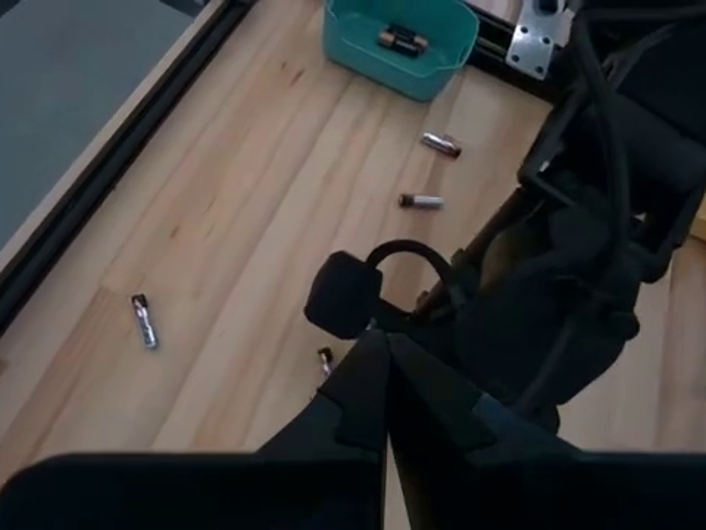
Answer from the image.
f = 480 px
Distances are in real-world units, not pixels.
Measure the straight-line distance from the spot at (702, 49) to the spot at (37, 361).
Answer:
16.9 inches
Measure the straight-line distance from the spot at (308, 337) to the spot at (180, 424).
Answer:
4.5 inches
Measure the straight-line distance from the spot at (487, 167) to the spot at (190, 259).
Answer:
12.4 inches
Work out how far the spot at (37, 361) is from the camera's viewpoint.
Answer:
13.0 inches
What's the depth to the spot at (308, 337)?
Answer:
15.2 inches
